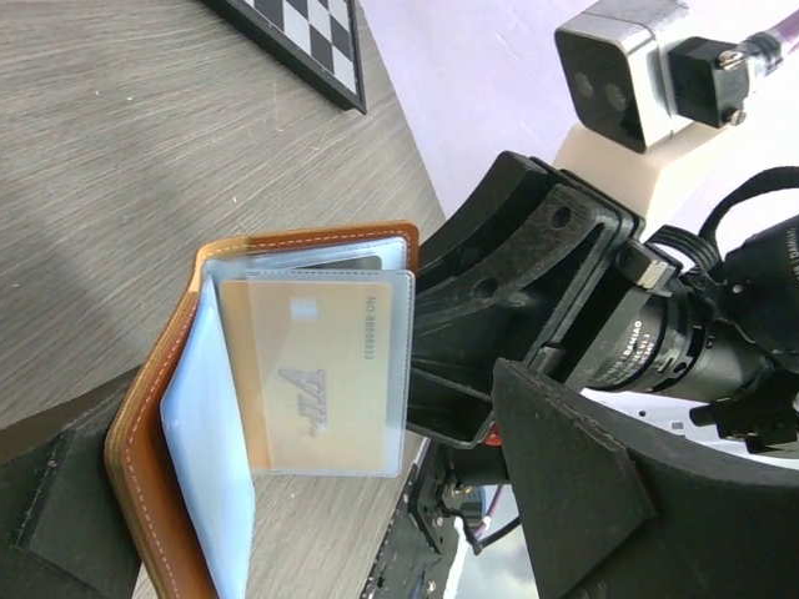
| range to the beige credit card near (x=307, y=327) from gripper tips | 16 mm |
